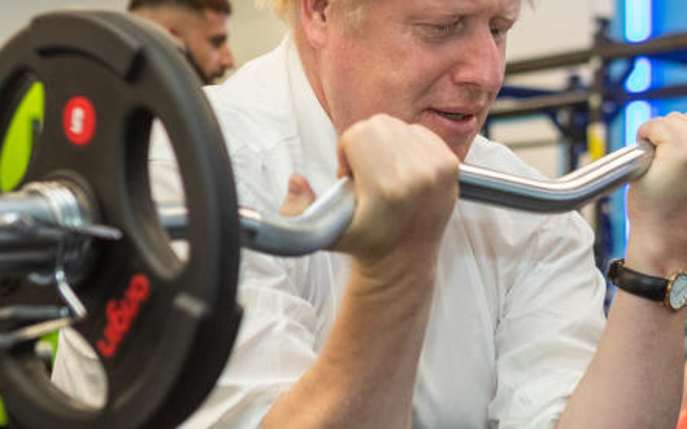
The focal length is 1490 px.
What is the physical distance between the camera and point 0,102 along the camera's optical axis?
1049 mm

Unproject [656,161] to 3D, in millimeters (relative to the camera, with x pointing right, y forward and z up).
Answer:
(270, 1268, 45)

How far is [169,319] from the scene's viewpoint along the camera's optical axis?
0.92 meters

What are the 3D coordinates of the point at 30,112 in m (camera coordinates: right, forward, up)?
(-2.01, 9.75, 0.66)

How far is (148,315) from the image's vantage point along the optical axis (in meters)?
0.95

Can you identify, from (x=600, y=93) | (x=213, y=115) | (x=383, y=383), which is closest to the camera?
(x=213, y=115)

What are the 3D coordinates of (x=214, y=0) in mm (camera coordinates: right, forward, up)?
(-306, 3564, 510)

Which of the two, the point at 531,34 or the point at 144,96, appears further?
the point at 531,34

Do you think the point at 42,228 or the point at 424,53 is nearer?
the point at 42,228

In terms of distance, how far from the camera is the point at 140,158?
0.98m

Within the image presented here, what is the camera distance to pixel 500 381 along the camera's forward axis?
1.45m

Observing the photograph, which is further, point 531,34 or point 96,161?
point 531,34

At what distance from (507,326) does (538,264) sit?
0.25 ft

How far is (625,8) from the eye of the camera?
812 cm

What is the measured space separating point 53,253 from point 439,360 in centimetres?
54

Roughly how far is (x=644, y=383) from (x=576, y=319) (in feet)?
0.48

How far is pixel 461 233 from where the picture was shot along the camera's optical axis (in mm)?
1456

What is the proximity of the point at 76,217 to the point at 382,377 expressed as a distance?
298 millimetres

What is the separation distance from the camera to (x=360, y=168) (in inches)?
41.0

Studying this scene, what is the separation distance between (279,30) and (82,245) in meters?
10.00

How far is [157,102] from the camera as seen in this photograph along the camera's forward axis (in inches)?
36.2

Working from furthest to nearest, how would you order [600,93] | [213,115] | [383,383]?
[600,93]
[383,383]
[213,115]

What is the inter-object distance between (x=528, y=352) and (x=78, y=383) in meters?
0.44
